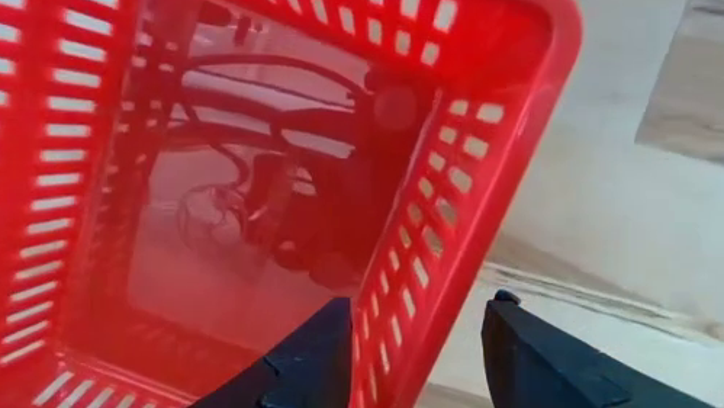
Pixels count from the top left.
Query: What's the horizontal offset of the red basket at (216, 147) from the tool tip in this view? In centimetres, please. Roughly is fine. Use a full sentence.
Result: The lateral offset of the red basket at (216, 147) from the gripper fingertips is 6 cm to the left.
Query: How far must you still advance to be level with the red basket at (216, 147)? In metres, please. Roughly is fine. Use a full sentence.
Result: Looking down the gripper's axis, the fingertips are behind the red basket at (216, 147) by 0.04 m.
